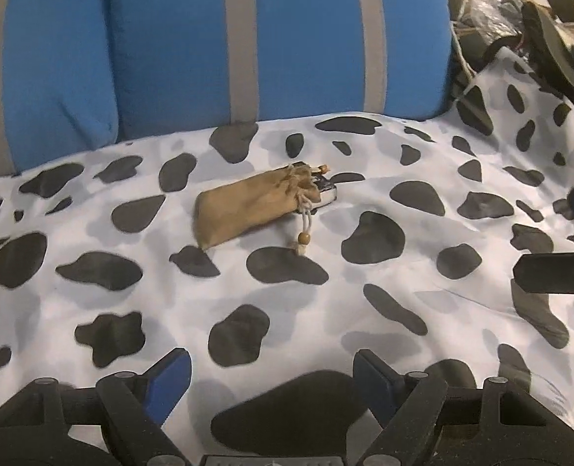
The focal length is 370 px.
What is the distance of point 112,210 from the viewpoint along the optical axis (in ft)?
1.225

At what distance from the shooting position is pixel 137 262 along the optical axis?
13.19 inches

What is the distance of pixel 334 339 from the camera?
277 millimetres

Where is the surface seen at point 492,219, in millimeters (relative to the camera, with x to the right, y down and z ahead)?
(256, -22, 406)

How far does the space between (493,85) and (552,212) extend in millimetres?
271

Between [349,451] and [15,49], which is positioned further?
[15,49]

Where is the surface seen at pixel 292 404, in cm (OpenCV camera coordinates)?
(0.4, 11.7, 23.1)

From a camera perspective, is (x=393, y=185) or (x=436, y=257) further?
(x=393, y=185)

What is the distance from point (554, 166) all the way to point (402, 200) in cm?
31.7

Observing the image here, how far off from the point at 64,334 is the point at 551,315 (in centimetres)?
45.1

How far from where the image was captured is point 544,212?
44.1cm

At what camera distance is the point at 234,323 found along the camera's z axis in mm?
287

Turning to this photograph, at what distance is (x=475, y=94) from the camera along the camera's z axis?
0.580 meters

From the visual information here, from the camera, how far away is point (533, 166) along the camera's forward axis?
509 mm

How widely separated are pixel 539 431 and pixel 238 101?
1.797 ft

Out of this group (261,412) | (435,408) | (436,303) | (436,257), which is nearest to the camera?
(435,408)

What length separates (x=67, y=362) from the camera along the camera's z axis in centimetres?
23.2

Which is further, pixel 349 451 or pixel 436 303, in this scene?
pixel 436 303

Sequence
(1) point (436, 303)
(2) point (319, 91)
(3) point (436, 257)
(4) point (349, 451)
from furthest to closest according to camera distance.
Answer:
(2) point (319, 91), (3) point (436, 257), (1) point (436, 303), (4) point (349, 451)

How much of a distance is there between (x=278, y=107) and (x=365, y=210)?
24.5 centimetres

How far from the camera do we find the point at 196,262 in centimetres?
34.0

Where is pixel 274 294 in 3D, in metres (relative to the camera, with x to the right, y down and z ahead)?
(-0.011, 0.053, 0.312)

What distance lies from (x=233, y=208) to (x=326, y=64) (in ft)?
1.041
